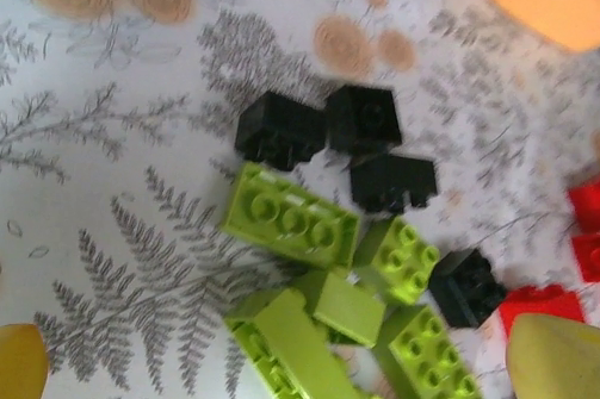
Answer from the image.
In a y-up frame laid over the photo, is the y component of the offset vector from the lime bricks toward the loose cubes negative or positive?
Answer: Positive
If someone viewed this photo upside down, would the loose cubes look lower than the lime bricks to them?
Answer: Yes
